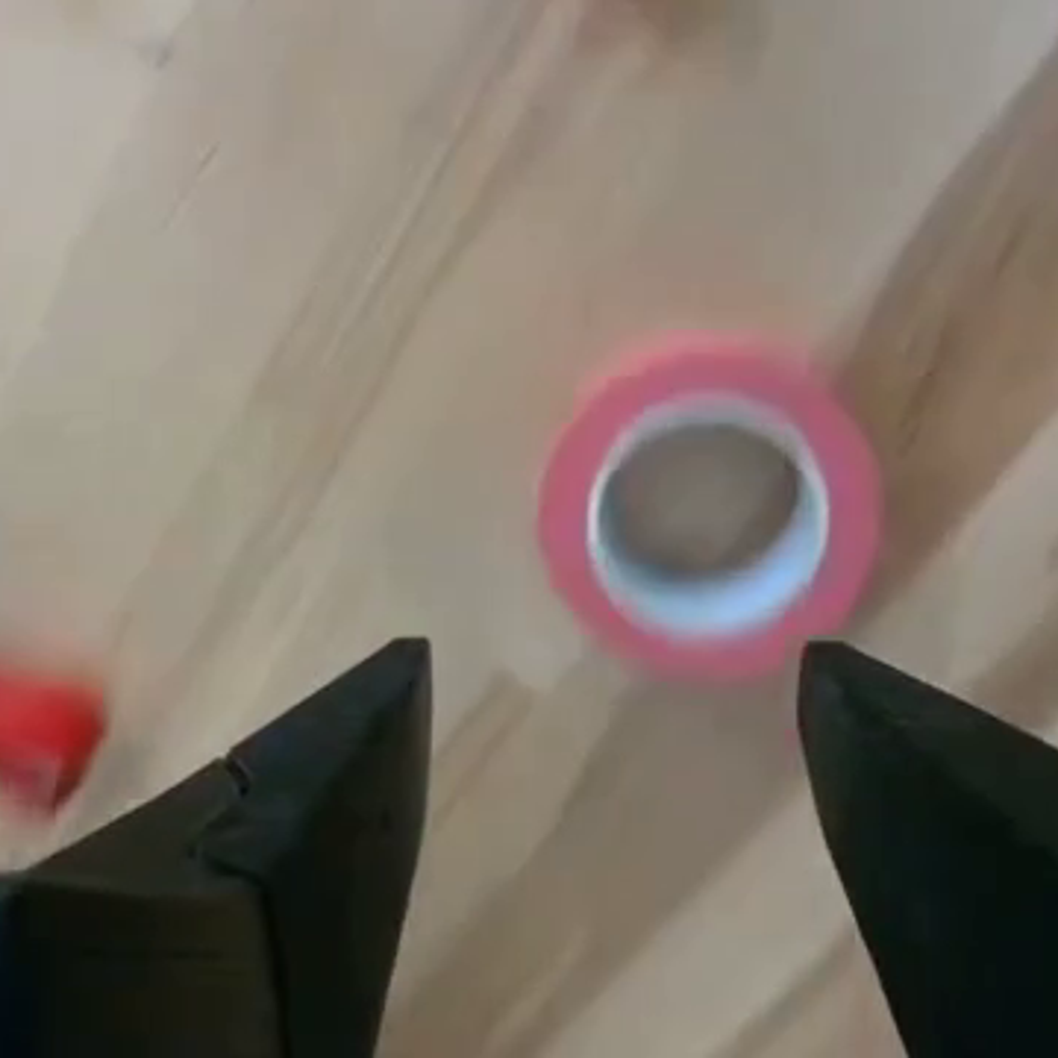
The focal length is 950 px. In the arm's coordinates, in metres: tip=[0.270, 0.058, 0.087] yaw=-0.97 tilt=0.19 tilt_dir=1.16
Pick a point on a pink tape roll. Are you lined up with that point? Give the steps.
Pink tape roll: pixel (712, 509)
Spot straight below the gripper: (626, 572)
Offset right in the picture: about 0.017 m
Offset up in the picture: about 0.009 m
Picture right, in the arm's axes = (cos(yaw), sin(yaw)) = (cos(-0.97), sin(-0.97)) = (0.565, -0.825)
Picture up, in the arm's axes = (-sin(yaw), cos(yaw)) = (0.825, 0.565)
Move = offset right * picture right + offset up * picture up = 0.017 * (0.565, -0.825) + 0.009 * (0.825, 0.565) = (0.017, -0.009) m
Target = tip + move = (0.270, 0.058) + (0.017, -0.009) = (0.287, 0.049) m
Distance to move = sqrt(0.017^2 + (-0.009)^2) = 0.019 m
Lined up (within 0.02 m)? 0.019 < 0.02, so yes
